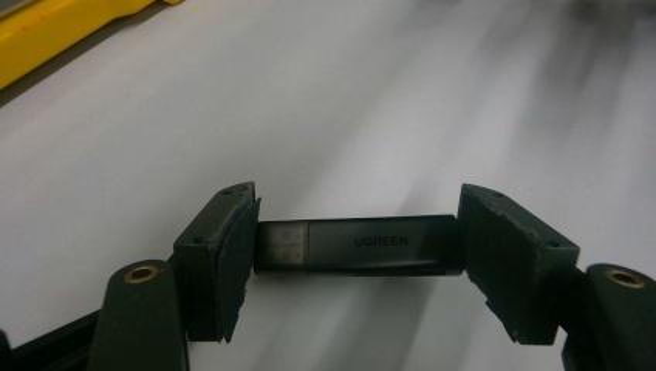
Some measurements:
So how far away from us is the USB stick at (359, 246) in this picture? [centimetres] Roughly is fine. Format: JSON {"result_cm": 9}
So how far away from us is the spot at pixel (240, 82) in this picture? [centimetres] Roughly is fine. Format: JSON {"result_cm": 16}
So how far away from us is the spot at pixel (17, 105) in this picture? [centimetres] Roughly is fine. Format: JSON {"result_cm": 14}
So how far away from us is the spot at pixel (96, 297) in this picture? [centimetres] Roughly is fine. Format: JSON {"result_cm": 11}
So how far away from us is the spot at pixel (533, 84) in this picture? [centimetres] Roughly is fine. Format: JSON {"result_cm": 17}
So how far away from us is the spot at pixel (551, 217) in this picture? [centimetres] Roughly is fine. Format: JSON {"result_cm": 14}
